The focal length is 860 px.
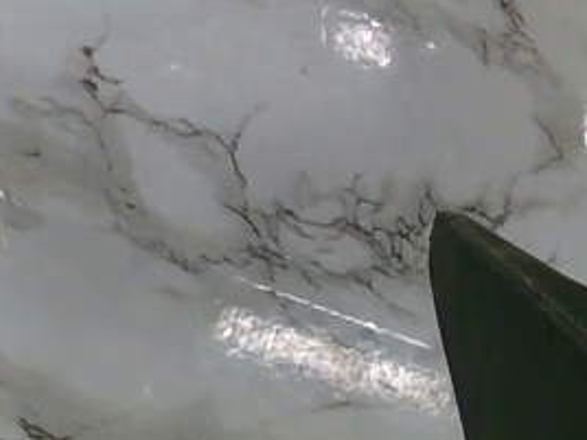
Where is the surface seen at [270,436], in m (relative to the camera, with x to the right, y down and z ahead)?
(-0.008, 0.071, 0.294)

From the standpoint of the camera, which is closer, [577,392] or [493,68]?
[577,392]

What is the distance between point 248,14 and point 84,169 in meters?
0.069

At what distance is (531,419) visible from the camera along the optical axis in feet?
0.354

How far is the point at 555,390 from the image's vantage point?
9.9 centimetres

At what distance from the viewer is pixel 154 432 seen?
0.285 m

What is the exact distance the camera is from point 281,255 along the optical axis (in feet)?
0.917

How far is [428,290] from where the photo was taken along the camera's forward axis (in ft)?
0.964

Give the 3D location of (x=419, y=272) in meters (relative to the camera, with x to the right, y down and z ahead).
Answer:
(0.041, 0.017, 0.292)

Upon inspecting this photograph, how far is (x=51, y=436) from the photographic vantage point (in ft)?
0.909

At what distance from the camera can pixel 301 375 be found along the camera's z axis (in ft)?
0.955

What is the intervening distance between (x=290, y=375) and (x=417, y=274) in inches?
2.11

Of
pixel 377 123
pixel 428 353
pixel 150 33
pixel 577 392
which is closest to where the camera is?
pixel 577 392

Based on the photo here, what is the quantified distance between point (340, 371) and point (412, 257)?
4.5cm

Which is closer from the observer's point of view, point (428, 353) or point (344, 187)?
point (344, 187)

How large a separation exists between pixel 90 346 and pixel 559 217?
0.161 metres

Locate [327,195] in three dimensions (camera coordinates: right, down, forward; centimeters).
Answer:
(1.1, -0.8, 27.8)

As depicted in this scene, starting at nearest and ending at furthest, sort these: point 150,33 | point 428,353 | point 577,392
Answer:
point 577,392, point 150,33, point 428,353

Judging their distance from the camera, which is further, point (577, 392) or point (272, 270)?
point (272, 270)

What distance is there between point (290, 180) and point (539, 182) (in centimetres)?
8.6

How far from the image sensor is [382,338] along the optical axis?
294 millimetres

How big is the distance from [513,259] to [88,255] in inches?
6.77

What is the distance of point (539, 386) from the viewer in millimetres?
104
